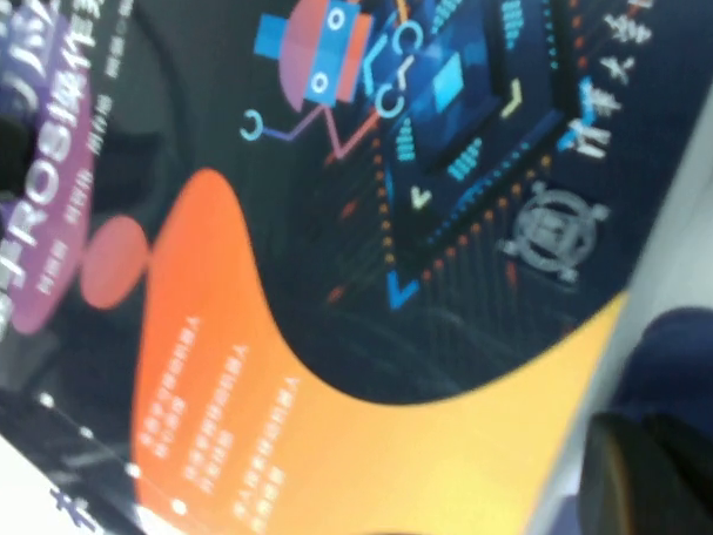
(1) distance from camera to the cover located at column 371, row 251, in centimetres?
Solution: 14.2 cm.
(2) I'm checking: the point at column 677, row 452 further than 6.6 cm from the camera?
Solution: Yes.
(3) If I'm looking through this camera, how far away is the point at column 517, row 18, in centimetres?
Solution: 12.5 cm.
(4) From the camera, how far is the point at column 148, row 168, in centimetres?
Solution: 17.3 cm.
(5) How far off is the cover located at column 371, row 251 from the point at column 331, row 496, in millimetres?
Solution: 52 mm.
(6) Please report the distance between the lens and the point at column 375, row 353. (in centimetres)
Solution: 14.2 cm.
